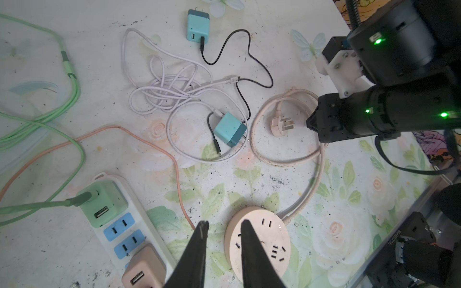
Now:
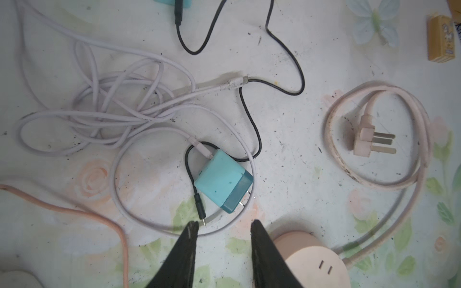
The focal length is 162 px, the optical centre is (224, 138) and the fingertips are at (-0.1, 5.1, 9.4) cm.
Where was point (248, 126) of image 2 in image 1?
[242, 104]
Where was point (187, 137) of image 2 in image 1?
[209, 107]
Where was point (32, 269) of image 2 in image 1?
[124, 176]
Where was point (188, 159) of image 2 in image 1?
[209, 120]
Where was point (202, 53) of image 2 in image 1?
[215, 64]
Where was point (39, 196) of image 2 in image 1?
[133, 133]
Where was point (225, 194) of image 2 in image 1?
[232, 133]
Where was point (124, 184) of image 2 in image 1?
[174, 132]
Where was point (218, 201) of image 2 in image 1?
[228, 137]
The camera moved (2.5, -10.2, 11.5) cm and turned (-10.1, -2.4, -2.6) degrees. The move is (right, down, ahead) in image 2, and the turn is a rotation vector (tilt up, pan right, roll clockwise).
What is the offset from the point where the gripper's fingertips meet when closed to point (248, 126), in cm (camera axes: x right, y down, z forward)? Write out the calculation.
In image 1: (242, 104)
Lens distortion: small, but non-square pixels can throw off triangulation
Depth by eye ≈ 18.6 cm
Right of the camera = (x − centre x) × depth ÷ focal length = (248 − 224) × 18.6 ÷ 162 = 2.8 cm
Down from the camera = (y − centre y) × depth ÷ focal length = (126 − 138) × 18.6 ÷ 162 = -1.4 cm
Offset = (right, down, depth) − fingertips = (2.8, -1.4, 18.6) − (-0.1, 5.1, 9.4) = (2.9, -6.5, 9.2) cm
Between the fingers? no
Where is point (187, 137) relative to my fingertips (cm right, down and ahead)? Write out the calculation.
In image 1: (209, 107)
Lens distortion: small
Without the rotation = (209, 107) rotated by (10.1, 2.4, 2.6) degrees = (217, 76)
Parallax in y = 76 − 137 = -61 px
Pixels from centre = 76 − 138 = -62 px
Depth = (focal length × move down − pixels from centre × move ahead) ÷ parallax = (162 × (-10.2) − (-62) × 11.5) ÷ (-61) = (-1652.4 − (-713)) ÷ (-61) = -939.4 ÷ (-61) = 15.4 cm
Right of the camera = (x − centre x) × depth ÷ focal length = (187 − 224) × 15.4 ÷ 162 = -3.5 cm
Down from the camera = (y − centre y) × depth ÷ focal length = (137 − 138) × 15.4 ÷ 162 = -0.1 cm
Offset = (right, down, depth) − fingertips = (-3.5, -0.1, 15.4) − (-0.1, 5.1, 9.4) = (-3.4, -5.2, 6.0) cm
Between the fingers? no
